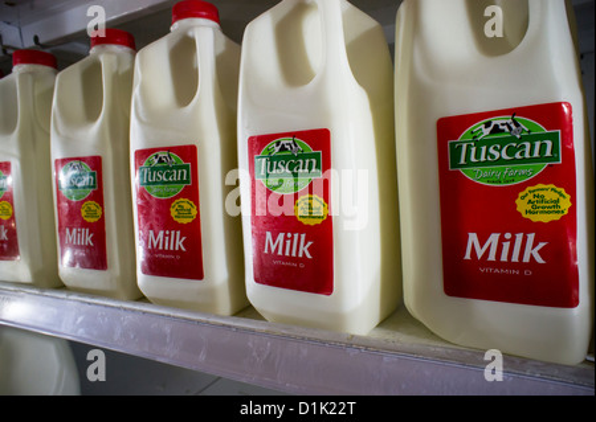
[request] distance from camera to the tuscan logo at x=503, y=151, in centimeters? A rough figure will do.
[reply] 28
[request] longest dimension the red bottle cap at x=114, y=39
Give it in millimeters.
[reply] 38
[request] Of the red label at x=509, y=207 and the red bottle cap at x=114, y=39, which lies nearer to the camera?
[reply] red label
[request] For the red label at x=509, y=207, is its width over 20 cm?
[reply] no
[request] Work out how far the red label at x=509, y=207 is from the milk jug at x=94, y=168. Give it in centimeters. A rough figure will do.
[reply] 33
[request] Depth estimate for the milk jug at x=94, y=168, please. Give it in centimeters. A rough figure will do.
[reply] 42
